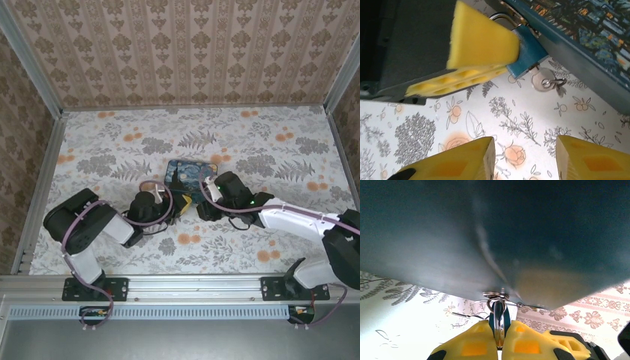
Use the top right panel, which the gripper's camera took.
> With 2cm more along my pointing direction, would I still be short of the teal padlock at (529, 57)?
yep
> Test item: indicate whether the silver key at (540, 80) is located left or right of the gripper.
right
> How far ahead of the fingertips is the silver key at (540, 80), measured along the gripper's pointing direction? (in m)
0.082m
